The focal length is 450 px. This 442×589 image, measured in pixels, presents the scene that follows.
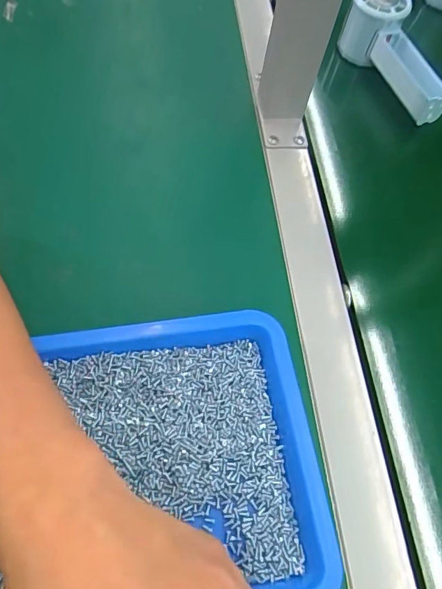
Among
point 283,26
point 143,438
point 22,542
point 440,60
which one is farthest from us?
point 440,60

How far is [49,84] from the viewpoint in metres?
0.494

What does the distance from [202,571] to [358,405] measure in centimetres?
17.1

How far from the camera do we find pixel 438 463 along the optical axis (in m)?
1.057

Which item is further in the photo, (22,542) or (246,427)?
(246,427)

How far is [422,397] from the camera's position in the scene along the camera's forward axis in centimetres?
107.0

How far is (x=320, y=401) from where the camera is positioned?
0.318 meters

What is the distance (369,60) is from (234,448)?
399mm

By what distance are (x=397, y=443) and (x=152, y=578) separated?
0.658 feet

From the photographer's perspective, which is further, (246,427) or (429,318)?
(429,318)

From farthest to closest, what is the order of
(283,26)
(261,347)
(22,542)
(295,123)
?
(295,123) → (283,26) → (261,347) → (22,542)

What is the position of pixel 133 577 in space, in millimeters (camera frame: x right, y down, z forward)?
(-33, 105, 167)

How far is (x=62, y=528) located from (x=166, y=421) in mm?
116

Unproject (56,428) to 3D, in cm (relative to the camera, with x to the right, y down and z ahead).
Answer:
(-7.4, 6.0, 20.1)

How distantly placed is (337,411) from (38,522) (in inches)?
8.13

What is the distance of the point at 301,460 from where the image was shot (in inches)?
11.15

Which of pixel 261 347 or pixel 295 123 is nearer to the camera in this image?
pixel 261 347

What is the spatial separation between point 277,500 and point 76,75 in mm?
441

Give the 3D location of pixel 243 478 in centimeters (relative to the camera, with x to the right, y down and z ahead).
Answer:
(1.4, 11.5, 27.9)

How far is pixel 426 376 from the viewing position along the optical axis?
3.387 ft

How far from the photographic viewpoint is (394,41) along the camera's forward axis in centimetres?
43.2

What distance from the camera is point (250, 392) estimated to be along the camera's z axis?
30.0cm

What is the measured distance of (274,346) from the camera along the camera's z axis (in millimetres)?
299
